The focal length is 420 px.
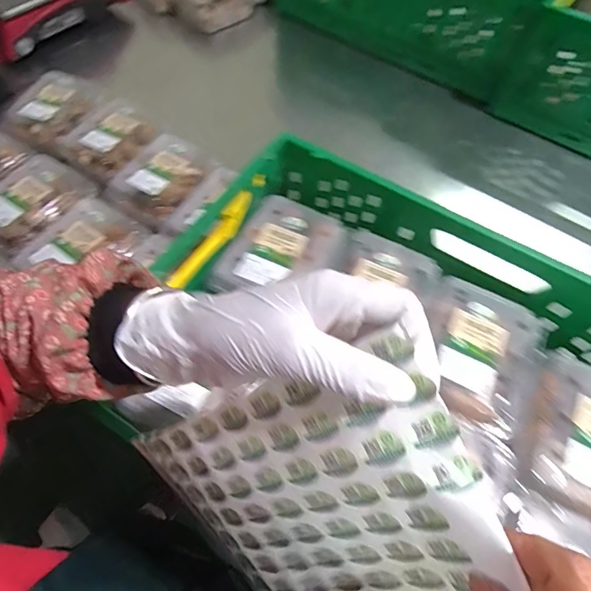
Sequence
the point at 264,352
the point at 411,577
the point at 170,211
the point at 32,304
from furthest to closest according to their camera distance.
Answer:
the point at 170,211 → the point at 32,304 → the point at 411,577 → the point at 264,352

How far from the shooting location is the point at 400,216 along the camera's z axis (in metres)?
0.536

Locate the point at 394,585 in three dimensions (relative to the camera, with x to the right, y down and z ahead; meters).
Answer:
(0.057, 0.170, 0.243)

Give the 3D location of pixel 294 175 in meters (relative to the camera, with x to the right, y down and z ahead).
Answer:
(-0.003, -0.163, 0.574)

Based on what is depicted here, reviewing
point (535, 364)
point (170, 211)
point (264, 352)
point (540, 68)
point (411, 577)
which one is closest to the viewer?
point (264, 352)

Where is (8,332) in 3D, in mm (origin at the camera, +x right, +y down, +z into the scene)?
(-192, 25, 271)

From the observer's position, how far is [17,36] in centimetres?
91.4

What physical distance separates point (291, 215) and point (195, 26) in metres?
0.759

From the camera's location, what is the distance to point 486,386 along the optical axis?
451mm

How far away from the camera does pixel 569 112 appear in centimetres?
82.6

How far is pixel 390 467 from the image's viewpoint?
20.6 cm

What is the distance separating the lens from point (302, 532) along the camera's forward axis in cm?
25.6

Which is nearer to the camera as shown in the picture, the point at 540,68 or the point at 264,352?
the point at 264,352

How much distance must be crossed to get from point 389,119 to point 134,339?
3.282ft

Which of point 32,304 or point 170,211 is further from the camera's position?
point 170,211

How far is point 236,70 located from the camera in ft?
3.571

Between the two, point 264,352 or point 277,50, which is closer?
point 264,352

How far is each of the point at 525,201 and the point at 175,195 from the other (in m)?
0.724

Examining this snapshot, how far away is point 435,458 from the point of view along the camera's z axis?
198 mm

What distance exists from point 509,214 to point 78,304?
2.774 feet

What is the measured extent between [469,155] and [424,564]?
0.922m

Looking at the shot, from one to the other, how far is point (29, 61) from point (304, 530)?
1148 mm

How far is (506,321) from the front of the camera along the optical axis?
0.490m
